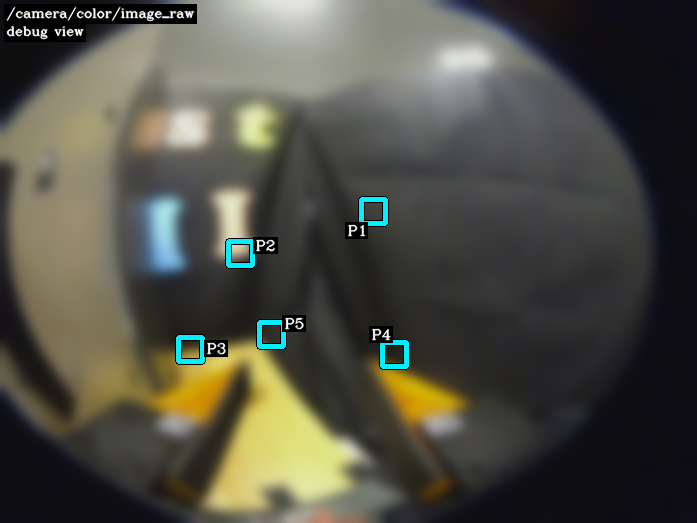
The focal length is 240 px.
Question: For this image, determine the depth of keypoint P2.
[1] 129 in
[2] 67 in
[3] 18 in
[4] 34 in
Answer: [4]

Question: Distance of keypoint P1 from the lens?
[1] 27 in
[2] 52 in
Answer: [1]

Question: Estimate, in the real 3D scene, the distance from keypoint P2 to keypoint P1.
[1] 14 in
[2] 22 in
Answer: [2]

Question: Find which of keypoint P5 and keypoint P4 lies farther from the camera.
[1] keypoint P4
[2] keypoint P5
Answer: [2]

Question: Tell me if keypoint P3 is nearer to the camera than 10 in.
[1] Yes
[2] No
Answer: [2]

